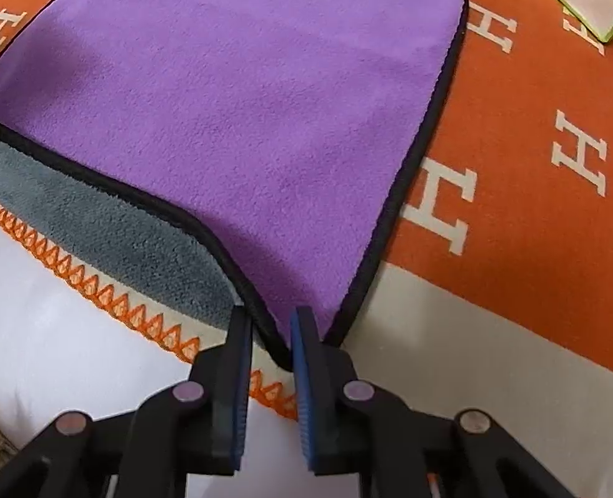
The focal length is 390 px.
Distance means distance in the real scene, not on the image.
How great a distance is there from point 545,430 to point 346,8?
257 mm

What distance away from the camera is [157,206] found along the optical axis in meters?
0.150

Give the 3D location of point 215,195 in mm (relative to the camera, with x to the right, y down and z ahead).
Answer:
(-40, -24, 164)

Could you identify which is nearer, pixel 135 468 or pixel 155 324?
pixel 135 468

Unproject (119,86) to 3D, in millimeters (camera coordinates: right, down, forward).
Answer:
(-102, -89, 178)

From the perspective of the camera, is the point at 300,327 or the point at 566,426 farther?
the point at 566,426

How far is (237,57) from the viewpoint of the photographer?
0.185 metres

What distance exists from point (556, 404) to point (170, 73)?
264 millimetres

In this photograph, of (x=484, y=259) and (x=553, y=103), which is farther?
(x=553, y=103)

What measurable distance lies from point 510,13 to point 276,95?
0.655 feet

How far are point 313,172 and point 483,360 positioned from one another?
0.378ft

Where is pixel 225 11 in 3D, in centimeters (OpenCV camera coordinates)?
(-4.7, -14.3, 19.4)

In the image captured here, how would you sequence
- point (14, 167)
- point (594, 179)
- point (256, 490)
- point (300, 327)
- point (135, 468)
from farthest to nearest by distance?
point (594, 179) → point (14, 167) → point (256, 490) → point (300, 327) → point (135, 468)

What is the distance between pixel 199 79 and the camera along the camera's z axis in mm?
180

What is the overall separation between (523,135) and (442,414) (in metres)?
0.153

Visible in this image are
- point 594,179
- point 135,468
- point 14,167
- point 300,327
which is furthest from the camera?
point 594,179

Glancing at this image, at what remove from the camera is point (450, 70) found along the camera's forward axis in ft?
0.621

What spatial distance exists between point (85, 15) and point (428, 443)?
0.293 m

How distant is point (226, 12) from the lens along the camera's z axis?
0.194m

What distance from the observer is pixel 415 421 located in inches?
2.66

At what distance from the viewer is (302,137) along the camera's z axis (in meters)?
0.173

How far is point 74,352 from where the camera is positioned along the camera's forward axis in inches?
5.75

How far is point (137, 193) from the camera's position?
152 millimetres
